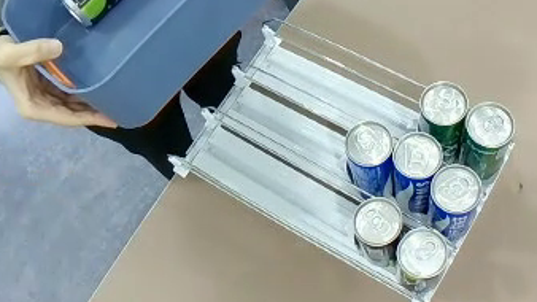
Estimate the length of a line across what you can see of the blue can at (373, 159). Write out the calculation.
Physical span ≈ 4.6 cm
Opposite edges: (347, 159), (391, 159)
Apparent span = 391 − 347 = 44 px
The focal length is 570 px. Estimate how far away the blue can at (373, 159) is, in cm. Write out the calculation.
Depth = focal length × physical span / apparent span = 570 × 4.6 / 44 = 59.6 cm
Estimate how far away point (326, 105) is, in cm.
76.5
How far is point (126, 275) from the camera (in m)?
0.733
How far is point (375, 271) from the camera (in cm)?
67.0
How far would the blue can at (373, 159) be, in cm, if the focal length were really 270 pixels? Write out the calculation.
Depth = focal length × physical span / apparent span = 270 × 4.6 / 44 = 28.2 cm
